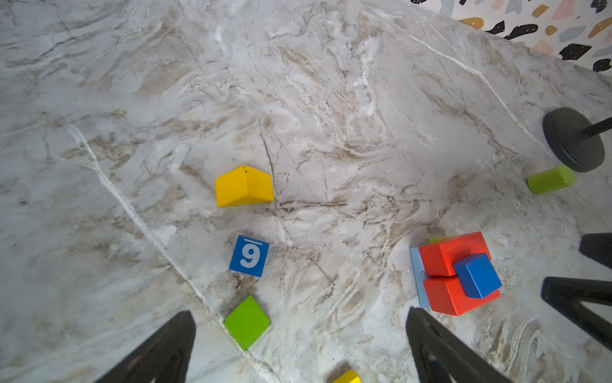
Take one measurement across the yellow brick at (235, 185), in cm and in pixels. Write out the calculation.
Real span ≈ 5.7 cm
Opposite edges: (215, 188), (271, 181)
Apparent span = √((271 - 215)² + (188 - 181)²) = 56 px
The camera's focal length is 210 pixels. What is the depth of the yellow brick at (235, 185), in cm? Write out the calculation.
Distance = focal length × real span / apparent span = 210 × 5.7 / 56 = 21.4 cm
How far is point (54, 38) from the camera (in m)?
0.225
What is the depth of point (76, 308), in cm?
17.2
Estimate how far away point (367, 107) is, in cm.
29.9
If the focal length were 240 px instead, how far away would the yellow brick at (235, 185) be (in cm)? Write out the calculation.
Distance = focal length × real span / apparent span = 240 × 5.7 / 56 = 24.4 cm
